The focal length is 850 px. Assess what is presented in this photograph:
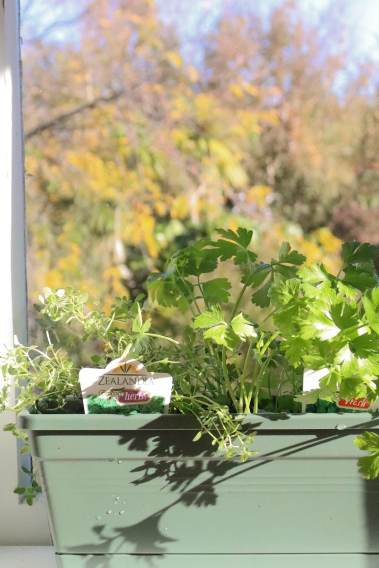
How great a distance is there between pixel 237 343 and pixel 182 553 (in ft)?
0.81

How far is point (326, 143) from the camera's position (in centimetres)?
113

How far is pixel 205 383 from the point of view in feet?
3.23

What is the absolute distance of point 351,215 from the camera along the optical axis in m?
1.14

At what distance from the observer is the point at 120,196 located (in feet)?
3.64

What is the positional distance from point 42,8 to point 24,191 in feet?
0.77

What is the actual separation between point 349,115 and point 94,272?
1.28ft

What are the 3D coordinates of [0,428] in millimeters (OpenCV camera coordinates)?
(-244, 187, 1078)

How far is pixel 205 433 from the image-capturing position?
922 millimetres

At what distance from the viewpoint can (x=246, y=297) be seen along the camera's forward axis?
1.12 metres

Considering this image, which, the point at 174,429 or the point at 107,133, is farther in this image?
the point at 107,133

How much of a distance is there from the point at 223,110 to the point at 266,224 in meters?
0.16

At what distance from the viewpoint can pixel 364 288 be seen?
946 millimetres

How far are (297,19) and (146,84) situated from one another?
0.21m

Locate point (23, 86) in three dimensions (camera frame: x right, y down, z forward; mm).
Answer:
(-218, -259, 1103)

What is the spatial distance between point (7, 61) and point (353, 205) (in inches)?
19.1

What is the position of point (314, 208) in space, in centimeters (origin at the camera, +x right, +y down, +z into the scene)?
(16, -10, 113)

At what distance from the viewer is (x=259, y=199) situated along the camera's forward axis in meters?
1.13

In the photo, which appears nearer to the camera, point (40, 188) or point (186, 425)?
point (186, 425)

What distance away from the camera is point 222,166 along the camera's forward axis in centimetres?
112

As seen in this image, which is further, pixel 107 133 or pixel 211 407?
pixel 107 133
